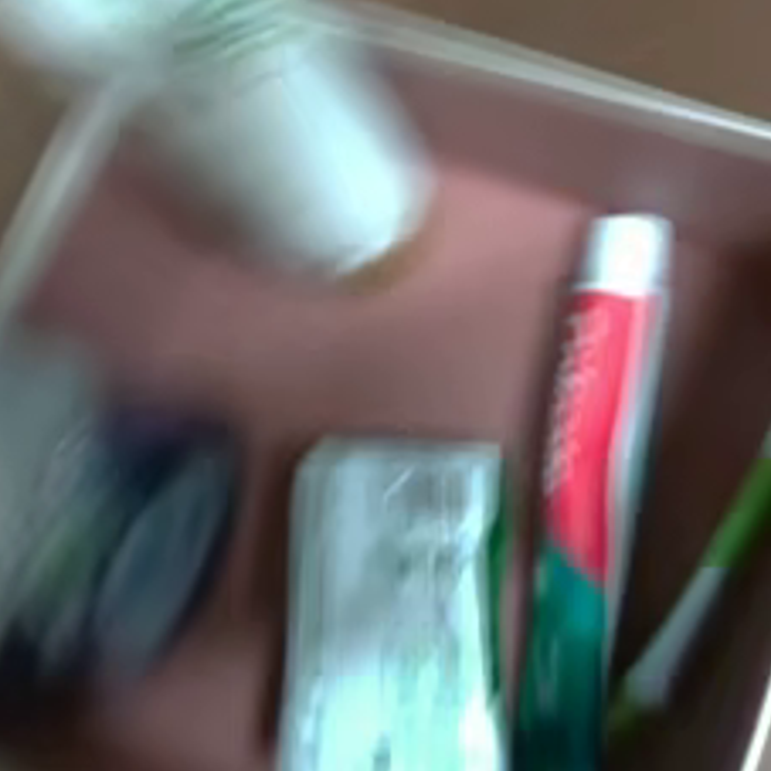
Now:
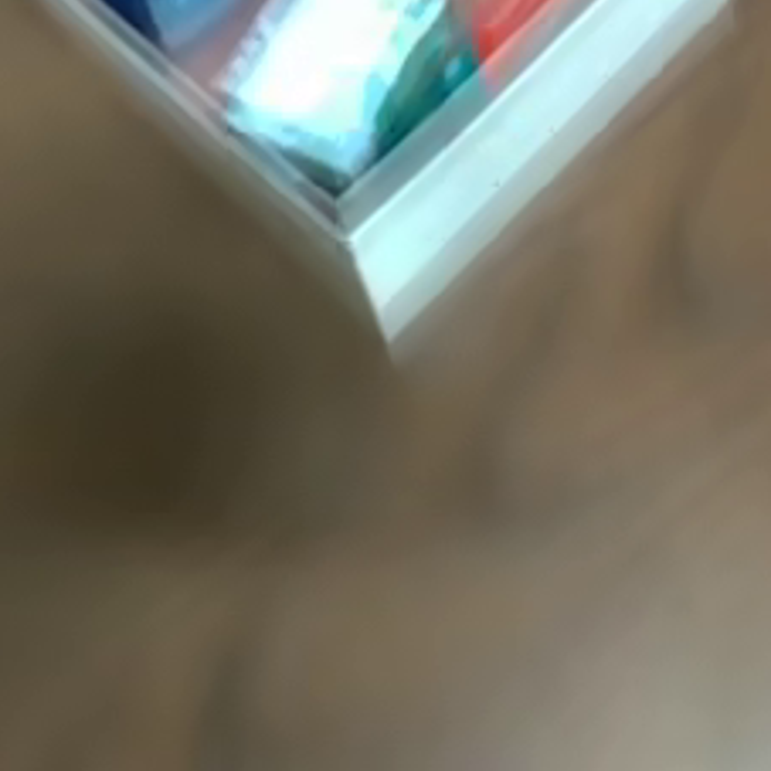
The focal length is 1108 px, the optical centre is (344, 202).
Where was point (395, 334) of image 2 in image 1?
out of view
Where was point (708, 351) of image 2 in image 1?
out of view
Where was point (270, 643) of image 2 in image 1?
out of view
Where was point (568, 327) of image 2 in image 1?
out of view
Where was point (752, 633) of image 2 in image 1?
out of view
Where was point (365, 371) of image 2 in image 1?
out of view
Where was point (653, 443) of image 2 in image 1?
out of view
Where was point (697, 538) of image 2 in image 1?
out of view
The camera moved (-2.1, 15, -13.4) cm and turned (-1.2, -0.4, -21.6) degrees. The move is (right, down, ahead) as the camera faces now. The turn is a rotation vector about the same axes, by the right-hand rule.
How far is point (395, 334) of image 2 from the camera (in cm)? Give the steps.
Same point in image 1: out of view, so can't triangulate
Depth by eye ≈ 39.0 cm
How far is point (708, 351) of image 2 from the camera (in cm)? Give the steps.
Same point in image 1: out of view, so can't triangulate
Depth by eye ≈ 37.0 cm
